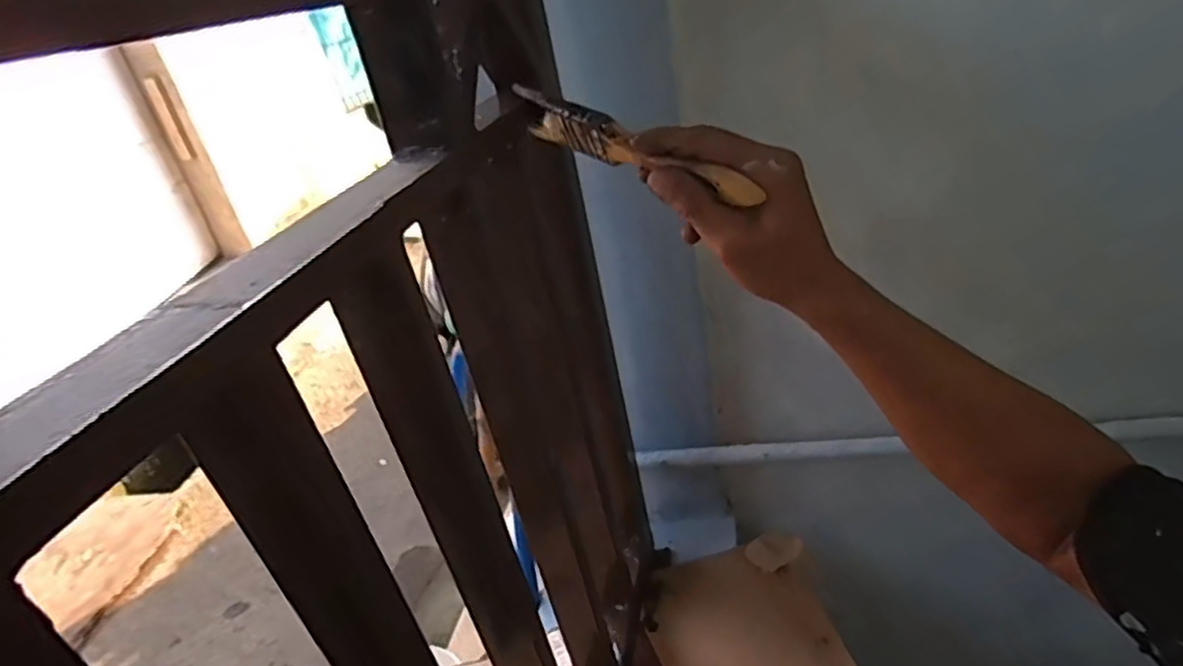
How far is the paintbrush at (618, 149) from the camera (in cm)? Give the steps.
Opposite edges: (518, 97), (761, 188)
True size across the view: about 15.9 cm
Size in pixels = sqrt((761 - 518)^2 + (188 - 97)^2) = 259 px
Focal length: about 670 px
Distance = focal length * true size / size in pixels = 670 * 15.9 / 259 = 41.1 cm
